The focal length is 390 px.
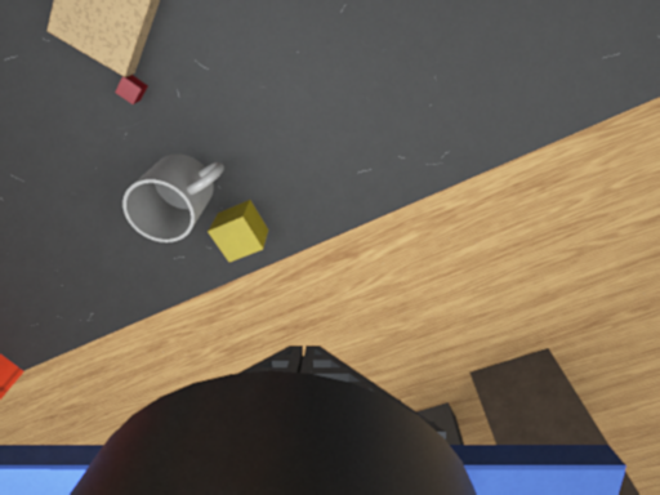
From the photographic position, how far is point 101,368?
5.411 feet

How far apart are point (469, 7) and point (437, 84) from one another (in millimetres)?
74

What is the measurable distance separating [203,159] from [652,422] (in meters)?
2.31

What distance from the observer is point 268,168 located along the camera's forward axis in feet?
1.55

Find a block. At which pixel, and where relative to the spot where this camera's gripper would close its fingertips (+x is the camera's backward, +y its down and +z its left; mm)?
(132, 89), offset (-278, -199, 197)

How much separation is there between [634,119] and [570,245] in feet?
1.37

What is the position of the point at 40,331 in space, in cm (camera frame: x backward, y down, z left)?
(-61.8, 13.3, 45.5)

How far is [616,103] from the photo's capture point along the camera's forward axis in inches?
17.01

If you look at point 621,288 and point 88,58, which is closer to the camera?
point 88,58

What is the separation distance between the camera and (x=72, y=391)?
1.73 metres

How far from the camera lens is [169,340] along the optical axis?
156.4 cm

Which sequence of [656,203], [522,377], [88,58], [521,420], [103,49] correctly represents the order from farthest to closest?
1. [522,377]
2. [521,420]
3. [656,203]
4. [88,58]
5. [103,49]

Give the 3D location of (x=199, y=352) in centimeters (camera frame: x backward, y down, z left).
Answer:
(-159.7, 42.6, 53.1)

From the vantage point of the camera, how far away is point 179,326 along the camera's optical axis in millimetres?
1523

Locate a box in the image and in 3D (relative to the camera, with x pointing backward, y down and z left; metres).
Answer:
[105, 29], at (-0.376, -0.209, 0.215)

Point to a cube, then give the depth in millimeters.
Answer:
(239, 231), 465 millimeters

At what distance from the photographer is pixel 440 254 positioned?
52.76 inches

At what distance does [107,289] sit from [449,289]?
113.6cm

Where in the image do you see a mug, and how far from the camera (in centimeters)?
(164, 204), 48.7 centimeters

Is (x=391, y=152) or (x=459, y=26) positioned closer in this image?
(x=459, y=26)

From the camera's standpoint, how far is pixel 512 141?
0.46m
